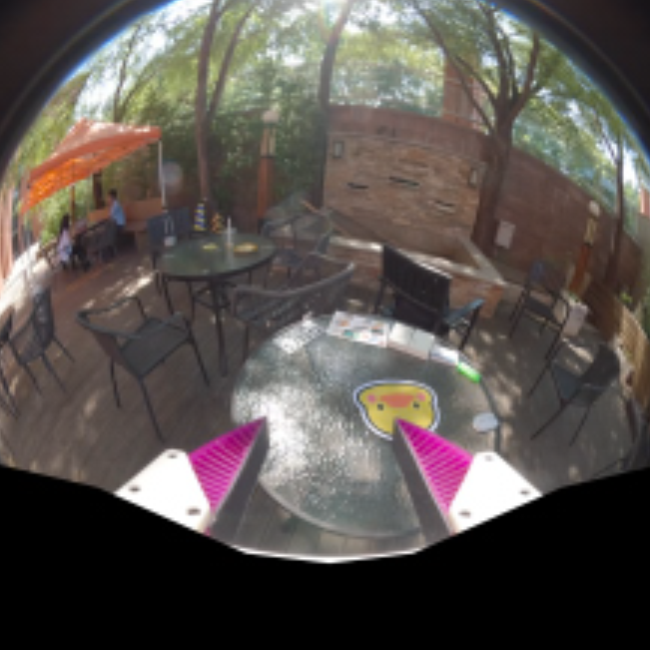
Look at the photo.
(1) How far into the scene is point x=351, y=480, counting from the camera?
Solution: The camera is 487 millimetres from point x=351, y=480.
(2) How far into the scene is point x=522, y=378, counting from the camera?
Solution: The camera is 1776 millimetres from point x=522, y=378.
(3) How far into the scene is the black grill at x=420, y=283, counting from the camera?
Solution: The camera is 1288 millimetres from the black grill at x=420, y=283.
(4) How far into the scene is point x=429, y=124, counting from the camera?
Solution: The camera is 2965 millimetres from point x=429, y=124.
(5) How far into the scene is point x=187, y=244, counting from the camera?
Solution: The camera is 1619 millimetres from point x=187, y=244.
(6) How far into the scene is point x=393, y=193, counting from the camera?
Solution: The camera is 3744 millimetres from point x=393, y=193.
